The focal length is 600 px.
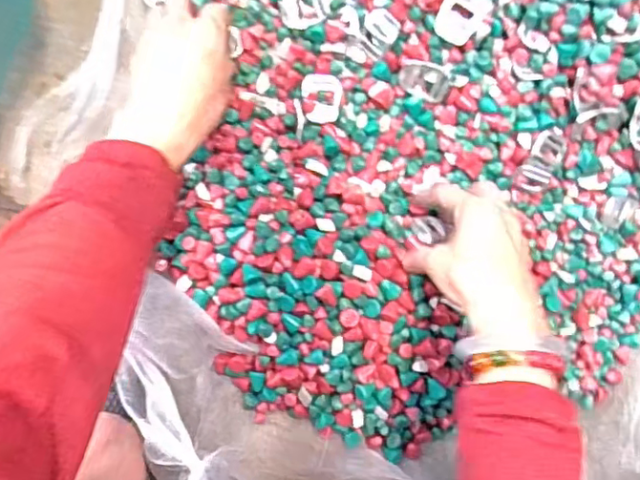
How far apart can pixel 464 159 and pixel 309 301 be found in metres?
0.168

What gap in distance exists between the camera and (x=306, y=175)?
1.579ft

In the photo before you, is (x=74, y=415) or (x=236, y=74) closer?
(x=74, y=415)

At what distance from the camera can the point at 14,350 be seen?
0.791 ft

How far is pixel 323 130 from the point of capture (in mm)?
494

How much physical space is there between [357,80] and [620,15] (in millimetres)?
200

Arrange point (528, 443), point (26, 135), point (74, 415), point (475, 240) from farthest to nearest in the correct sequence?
point (26, 135), point (475, 240), point (528, 443), point (74, 415)

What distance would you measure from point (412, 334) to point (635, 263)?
0.205 metres

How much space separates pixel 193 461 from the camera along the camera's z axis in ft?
1.299

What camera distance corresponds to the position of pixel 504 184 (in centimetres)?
48.9

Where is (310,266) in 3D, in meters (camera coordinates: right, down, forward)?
(-0.007, 0.021, 0.455)

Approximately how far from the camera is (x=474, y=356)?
34.4cm

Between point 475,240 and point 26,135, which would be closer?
point 475,240

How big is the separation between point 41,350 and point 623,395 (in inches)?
18.23

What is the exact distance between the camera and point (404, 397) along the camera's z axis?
47.2 centimetres

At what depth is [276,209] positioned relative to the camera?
0.477m

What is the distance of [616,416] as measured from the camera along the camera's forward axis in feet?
1.629

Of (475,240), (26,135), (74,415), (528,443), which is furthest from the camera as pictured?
(26,135)

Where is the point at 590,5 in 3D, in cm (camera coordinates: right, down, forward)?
(19.7, -17.1, 44.0)

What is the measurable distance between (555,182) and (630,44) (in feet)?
0.378

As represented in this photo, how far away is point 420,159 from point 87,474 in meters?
0.343

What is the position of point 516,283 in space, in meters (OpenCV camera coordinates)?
(0.120, 0.027, 0.366)

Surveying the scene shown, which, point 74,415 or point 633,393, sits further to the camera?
point 633,393
